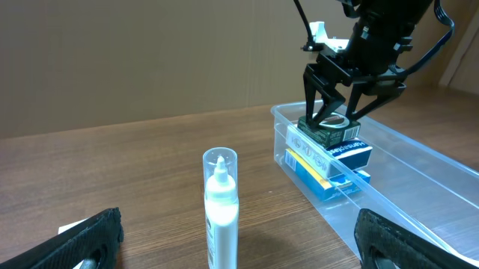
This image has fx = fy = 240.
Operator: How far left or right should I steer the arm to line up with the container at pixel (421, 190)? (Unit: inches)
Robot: right: 11.3
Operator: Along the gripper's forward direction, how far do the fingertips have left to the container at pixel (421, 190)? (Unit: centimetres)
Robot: 23.2
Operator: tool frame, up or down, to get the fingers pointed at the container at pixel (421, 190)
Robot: down
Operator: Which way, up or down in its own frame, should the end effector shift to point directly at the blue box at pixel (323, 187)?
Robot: down
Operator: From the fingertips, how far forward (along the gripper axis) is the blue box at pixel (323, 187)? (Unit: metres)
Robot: 0.180
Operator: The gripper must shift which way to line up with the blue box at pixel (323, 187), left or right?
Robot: right
